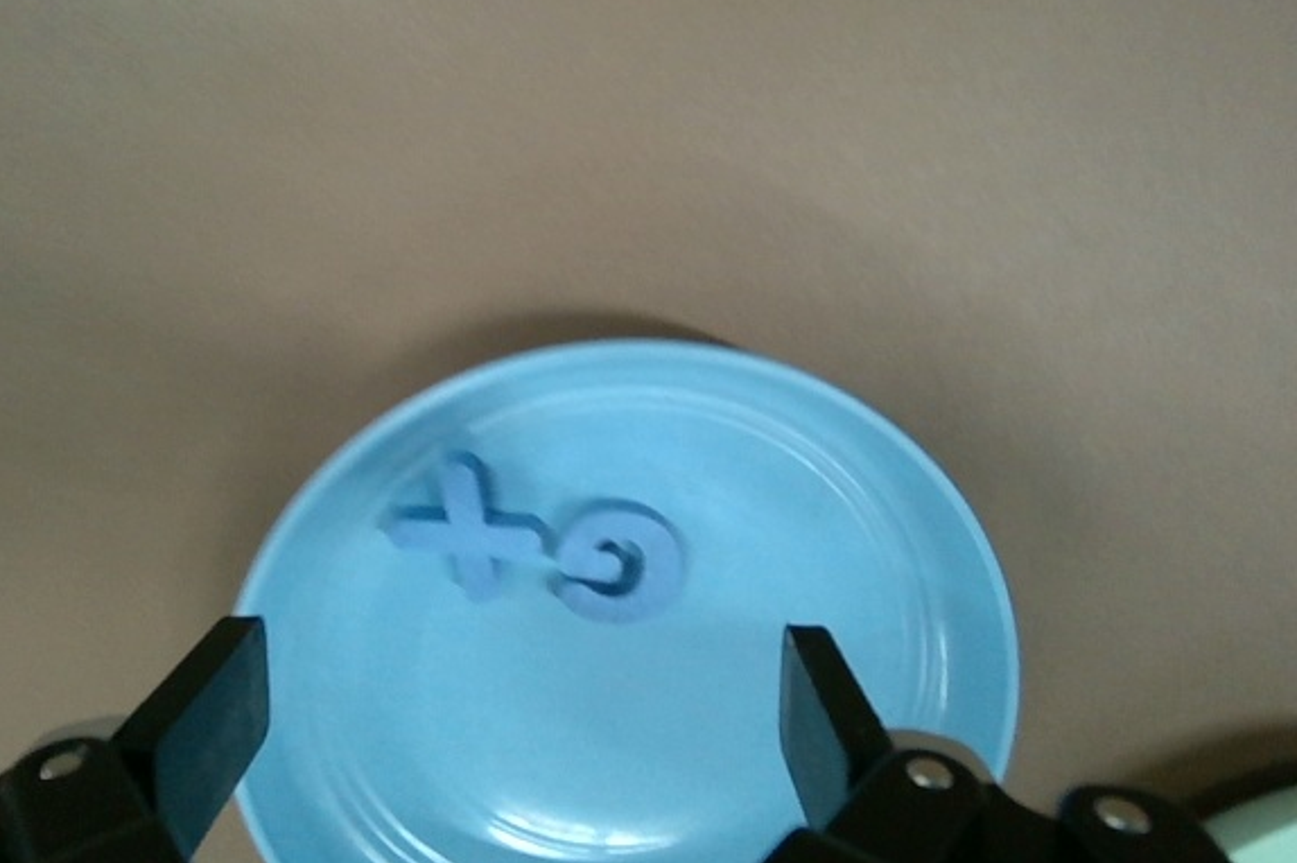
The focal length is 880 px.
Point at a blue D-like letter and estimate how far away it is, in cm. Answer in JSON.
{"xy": [622, 556], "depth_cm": 22.3}
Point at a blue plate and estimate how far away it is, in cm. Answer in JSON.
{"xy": [495, 721], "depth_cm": 23.9}
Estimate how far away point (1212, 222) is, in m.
0.220
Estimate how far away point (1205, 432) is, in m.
0.233
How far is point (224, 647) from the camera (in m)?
0.136
